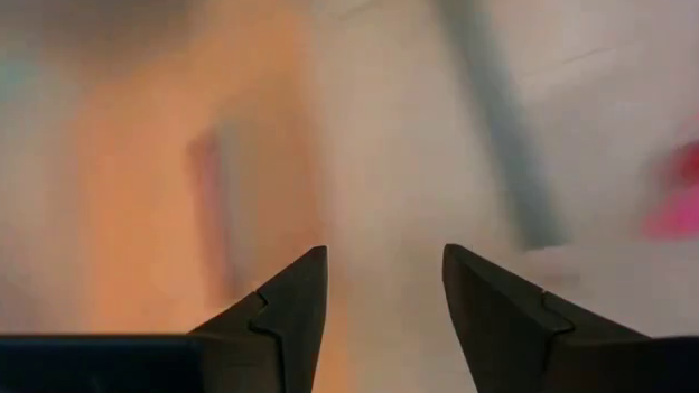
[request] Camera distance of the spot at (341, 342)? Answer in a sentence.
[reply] The camera sees the spot at (341, 342) at a depth of 15.5 cm.
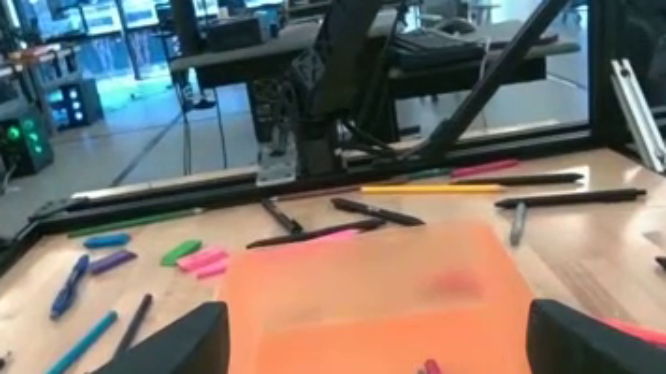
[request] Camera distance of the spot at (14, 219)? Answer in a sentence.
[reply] The camera sees the spot at (14, 219) at a depth of 358.5 cm.
